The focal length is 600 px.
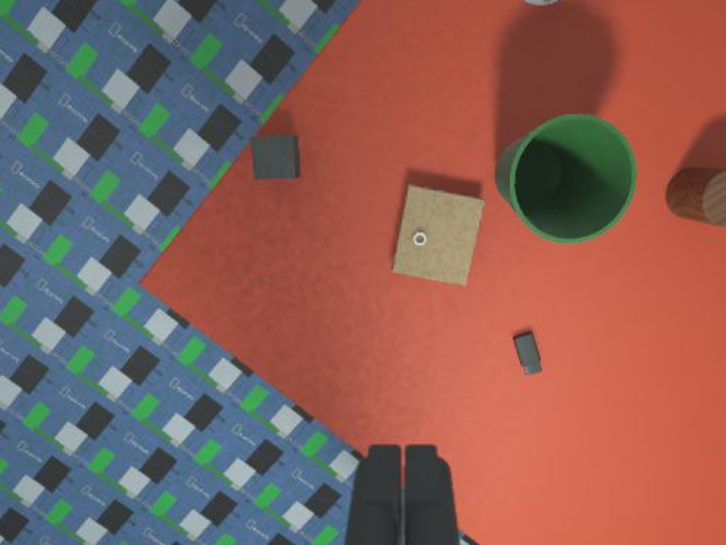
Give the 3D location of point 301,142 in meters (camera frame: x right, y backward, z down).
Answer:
(-0.048, -0.480, -0.103)

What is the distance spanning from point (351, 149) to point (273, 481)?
36.54 inches

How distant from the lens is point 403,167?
48.2 cm

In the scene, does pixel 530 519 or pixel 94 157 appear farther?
pixel 94 157

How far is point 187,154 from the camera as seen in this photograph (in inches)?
43.35

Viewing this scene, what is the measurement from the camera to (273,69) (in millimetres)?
1069

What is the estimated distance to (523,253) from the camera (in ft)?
1.62

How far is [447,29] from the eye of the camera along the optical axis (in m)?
0.46

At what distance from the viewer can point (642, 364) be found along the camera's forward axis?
0.51 meters

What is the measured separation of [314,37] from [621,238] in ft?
2.44

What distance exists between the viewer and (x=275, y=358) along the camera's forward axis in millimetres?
516

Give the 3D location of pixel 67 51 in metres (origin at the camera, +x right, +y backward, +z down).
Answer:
(-0.508, -1.073, -0.380)

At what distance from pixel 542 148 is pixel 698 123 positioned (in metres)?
0.13

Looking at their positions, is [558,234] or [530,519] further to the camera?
[530,519]

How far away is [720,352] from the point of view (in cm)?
50.5

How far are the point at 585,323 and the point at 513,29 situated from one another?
0.24 metres

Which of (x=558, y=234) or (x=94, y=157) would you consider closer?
(x=558, y=234)
